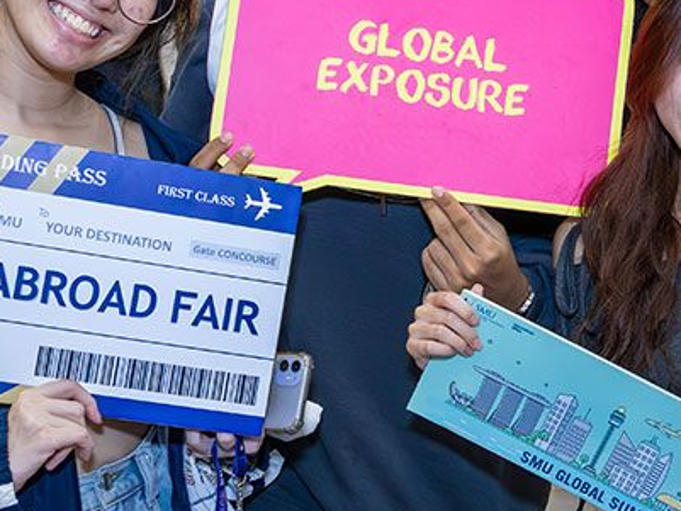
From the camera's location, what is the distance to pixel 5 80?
1.72 meters

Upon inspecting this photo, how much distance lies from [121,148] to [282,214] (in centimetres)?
26

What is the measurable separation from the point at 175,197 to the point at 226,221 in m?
0.06

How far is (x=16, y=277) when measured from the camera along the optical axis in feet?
5.20

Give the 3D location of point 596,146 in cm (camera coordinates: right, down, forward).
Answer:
(30, -13, 175)

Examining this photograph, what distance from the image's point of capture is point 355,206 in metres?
1.81

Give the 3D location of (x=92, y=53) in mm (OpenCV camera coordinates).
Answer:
(-264, -220, 1670)

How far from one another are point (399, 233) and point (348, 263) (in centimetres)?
7

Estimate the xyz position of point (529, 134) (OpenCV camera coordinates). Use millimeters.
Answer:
(220, -141, 1737)

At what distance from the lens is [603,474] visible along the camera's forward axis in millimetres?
1623

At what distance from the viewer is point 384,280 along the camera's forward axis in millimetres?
1800

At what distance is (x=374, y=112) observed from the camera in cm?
173

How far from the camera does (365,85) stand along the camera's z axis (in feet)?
5.69

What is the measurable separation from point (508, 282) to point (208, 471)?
1.30 ft

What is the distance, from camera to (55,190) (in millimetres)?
1578

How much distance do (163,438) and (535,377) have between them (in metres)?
0.44

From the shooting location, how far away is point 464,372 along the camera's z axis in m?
1.62

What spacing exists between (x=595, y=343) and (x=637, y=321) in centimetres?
10
